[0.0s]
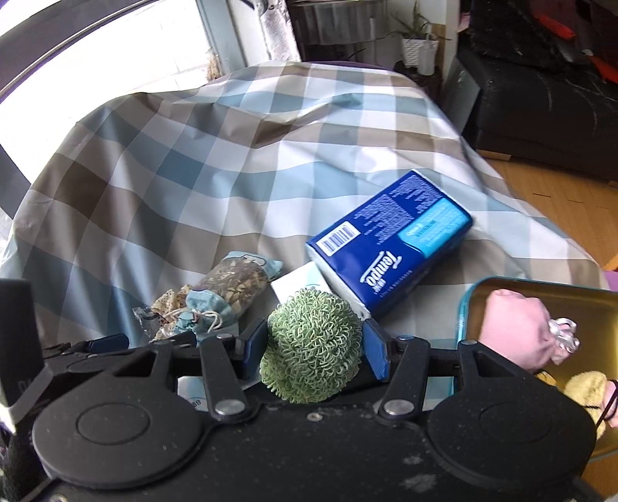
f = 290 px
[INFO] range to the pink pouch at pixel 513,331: 21.5cm.
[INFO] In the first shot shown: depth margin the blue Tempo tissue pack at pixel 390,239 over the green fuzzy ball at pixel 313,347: 14.9cm.
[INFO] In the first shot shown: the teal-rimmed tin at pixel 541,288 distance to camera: 24.4cm.
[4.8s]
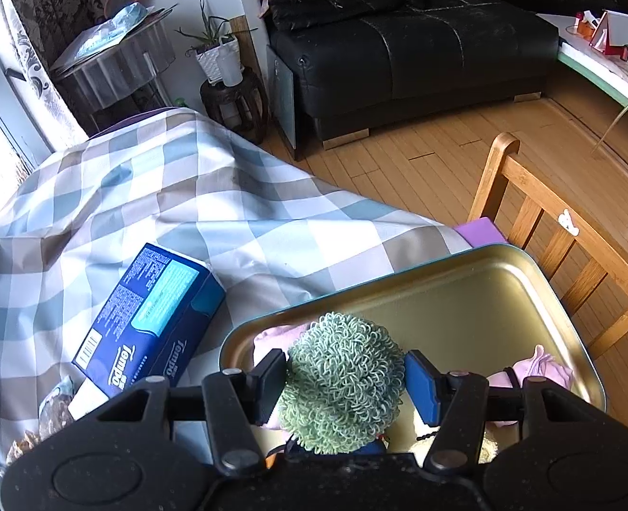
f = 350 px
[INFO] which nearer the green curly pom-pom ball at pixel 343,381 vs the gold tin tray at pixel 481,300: The green curly pom-pom ball.
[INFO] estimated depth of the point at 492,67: 93.9cm.
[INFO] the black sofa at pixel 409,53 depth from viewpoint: 85.3cm.
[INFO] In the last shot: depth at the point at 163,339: 28.9cm.
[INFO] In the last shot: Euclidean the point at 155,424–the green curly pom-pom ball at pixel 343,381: 7.0cm.
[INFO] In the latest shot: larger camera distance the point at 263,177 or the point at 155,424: The point at 263,177.
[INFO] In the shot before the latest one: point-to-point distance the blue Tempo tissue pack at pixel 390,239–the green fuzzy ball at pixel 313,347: 17.4cm.
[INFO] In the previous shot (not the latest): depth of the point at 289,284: 29.2cm.
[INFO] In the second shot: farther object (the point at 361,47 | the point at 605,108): The point at 605,108.
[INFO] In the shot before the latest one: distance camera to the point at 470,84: 74.4cm.
